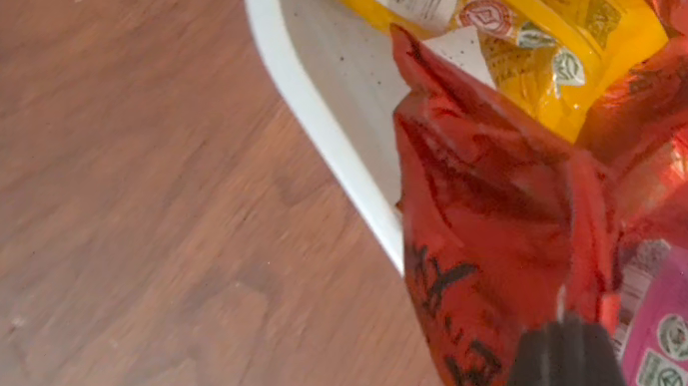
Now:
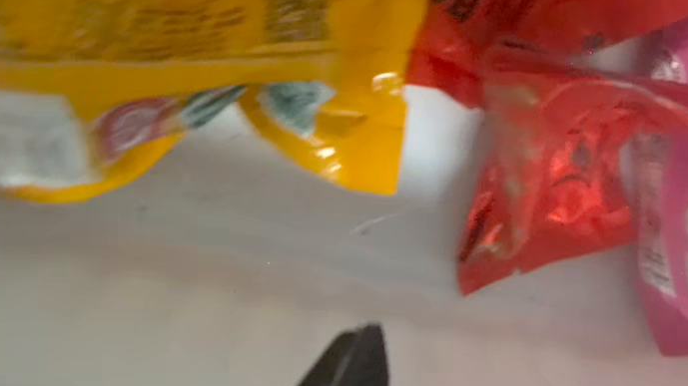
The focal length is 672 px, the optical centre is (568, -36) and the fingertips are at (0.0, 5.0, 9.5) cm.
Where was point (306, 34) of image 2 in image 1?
[599, 39]
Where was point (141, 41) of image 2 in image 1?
out of view
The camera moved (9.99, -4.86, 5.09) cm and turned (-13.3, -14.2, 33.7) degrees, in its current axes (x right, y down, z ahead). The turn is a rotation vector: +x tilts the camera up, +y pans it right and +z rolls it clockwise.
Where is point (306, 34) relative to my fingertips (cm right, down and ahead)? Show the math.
In image 1: (599, 39)
Lens distortion: small
Without the rotation = (599, 39) rotated by (13.3, 14.2, -33.7) degrees = (756, -191)
Parallax in x = 756 - 306 = 450 px
Pixels from centre = 756 - 568 = 188 px
Depth = (focal length * move right - pixels from centre * move ahead) / parallax = (672 * 9.99 - 188 * 5.09) / 450 = (6713.28 - 956.92) / 450 = 5756.36 / 450 = 12.8 cm
Right of the camera = (x - centre x) * depth / focal length = (306 - 568) * 12.8 / 672 = -5.0 cm
Down from the camera = (y - centre y) * depth / focal length = (34 - (-36)) * 12.8 / 672 = 1.3 cm
From the fingertips = (right, down, depth) - fingertips = (-5.0, 1.3, 12.8) - (0.0, 5.0, 9.5) = (-5.0, -3.7, 3.3) cm
Would closing now pinch that exact spot? no
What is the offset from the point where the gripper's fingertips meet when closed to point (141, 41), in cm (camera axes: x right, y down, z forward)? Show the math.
In image 1: out of view, so can't triangulate
Estimated depth ~ 12.8 cm
Right of the camera = (x - centre x) * depth / focal length = (141 - 568) * 12.8 / 672 = -8.1 cm
Down from the camera = (y - centre y) * depth / focal length = (41 - (-36)) * 12.8 / 672 = 1.5 cm
From the fingertips = (right, down, depth) - fingertips = (-8.1, 1.5, 12.8) - (0.0, 5.0, 9.5) = (-8.1, -3.5, 3.3) cm
Would closing now pinch that exact spot? no
